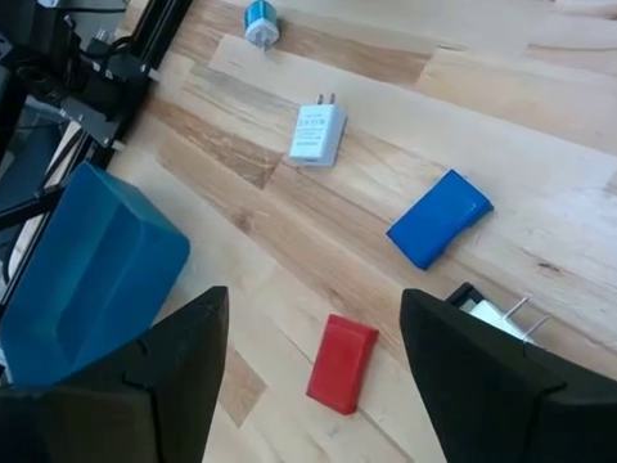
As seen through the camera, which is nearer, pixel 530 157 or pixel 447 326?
pixel 447 326

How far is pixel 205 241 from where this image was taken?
0.426 meters

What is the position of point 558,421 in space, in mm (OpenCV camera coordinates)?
(33, 25, 57)

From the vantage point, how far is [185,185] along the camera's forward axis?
18.32 inches

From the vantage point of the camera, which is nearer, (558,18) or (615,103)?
(615,103)

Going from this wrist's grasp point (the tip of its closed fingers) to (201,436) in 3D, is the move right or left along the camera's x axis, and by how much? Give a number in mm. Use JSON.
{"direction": "left", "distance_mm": 23}

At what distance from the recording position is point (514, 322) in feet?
0.855

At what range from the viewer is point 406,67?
1.129 ft

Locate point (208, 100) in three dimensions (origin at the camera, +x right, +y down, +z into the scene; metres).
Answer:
(-0.116, -0.152, 0.478)

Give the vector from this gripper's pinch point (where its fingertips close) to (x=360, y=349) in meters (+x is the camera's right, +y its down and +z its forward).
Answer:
(0.033, 0.062, 0.182)

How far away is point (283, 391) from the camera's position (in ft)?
1.096

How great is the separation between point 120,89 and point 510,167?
0.486m

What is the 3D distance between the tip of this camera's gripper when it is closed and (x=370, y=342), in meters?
0.201

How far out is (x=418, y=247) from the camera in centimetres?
28.6

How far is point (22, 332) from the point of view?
49.9cm

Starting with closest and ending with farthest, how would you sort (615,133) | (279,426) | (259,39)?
(615,133), (279,426), (259,39)

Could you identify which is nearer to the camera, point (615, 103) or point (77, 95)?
point (615, 103)

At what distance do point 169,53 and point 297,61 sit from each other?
239 millimetres

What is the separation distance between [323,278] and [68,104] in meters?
0.527

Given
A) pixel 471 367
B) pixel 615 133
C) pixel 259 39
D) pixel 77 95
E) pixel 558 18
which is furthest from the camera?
pixel 77 95

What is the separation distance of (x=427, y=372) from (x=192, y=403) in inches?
1.99

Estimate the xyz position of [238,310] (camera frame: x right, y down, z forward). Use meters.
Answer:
(-0.065, 0.073, 0.379)

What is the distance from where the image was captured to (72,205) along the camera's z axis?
48.5cm

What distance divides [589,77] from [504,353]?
270 mm

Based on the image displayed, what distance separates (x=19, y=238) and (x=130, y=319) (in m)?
0.397

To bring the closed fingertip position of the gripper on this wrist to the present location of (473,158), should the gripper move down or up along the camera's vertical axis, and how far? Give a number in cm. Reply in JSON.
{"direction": "up", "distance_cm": 6.9}

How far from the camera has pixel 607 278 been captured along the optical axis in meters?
0.242
